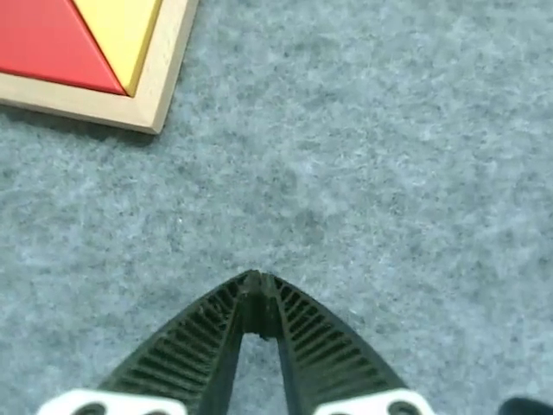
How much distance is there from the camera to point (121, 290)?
13.8cm

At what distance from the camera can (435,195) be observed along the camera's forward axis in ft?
0.447

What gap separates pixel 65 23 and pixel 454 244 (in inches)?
6.38

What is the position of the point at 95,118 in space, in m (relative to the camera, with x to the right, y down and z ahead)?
(-0.069, -0.032, 0.142)

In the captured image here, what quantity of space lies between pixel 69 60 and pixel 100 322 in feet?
0.314

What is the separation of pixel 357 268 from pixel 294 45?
86mm

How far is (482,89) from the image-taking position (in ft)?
0.462

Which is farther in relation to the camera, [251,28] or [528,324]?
[251,28]

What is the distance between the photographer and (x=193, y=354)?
8.9 centimetres

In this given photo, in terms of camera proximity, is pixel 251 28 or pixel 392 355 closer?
pixel 392 355

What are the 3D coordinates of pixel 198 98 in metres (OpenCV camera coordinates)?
(-0.033, -0.041, 0.147)

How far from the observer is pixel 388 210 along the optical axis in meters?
0.137

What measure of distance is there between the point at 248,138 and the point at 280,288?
5.7 cm

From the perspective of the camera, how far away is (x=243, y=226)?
0.139m

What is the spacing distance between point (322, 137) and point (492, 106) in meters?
0.061

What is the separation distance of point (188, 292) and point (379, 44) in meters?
0.114

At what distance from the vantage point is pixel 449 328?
0.129m

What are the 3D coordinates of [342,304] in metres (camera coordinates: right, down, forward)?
(0.019, 0.033, 0.133)

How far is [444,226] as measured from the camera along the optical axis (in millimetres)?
135

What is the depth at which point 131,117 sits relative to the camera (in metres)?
0.139
